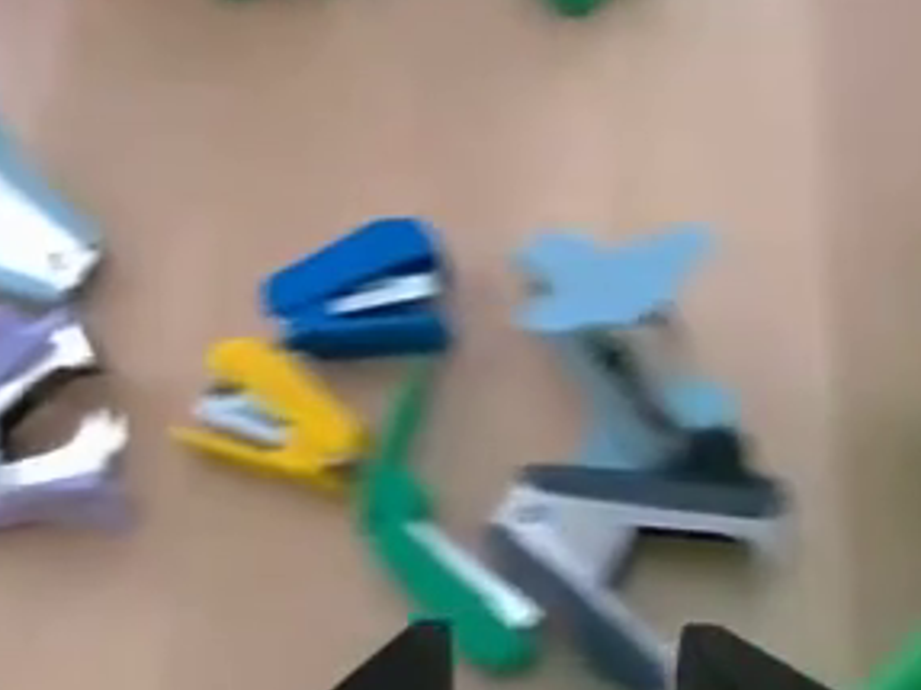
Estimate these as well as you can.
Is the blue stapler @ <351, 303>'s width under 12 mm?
No
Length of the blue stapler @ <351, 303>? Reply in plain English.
The estimated length of the blue stapler @ <351, 303> is 39 mm.
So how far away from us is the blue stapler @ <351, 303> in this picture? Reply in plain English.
The range from the camera to the blue stapler @ <351, 303> is 220 mm.
